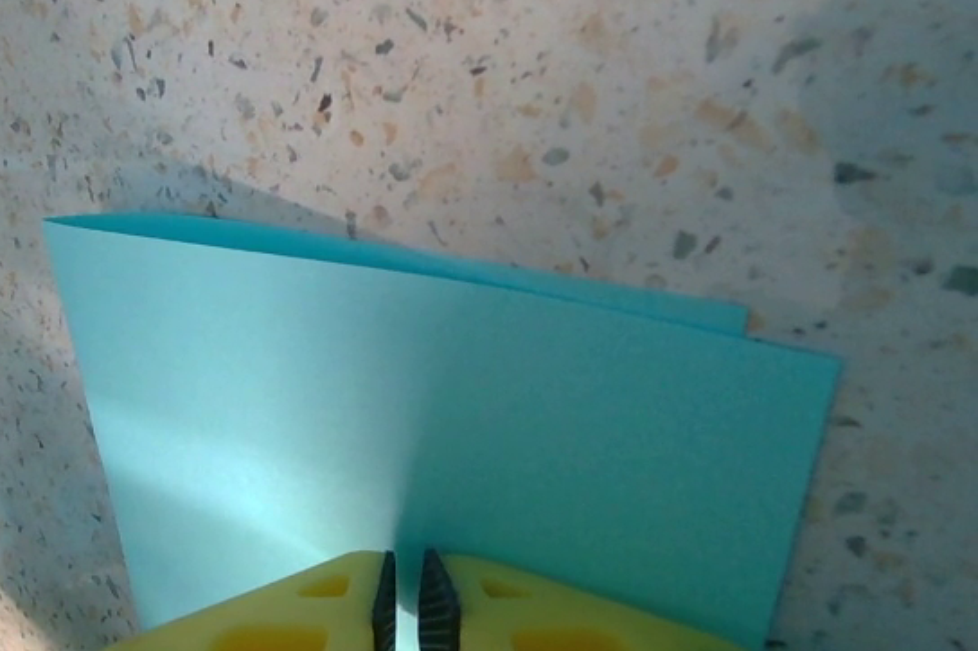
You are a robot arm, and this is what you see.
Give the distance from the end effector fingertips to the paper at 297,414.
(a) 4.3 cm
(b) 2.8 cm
b
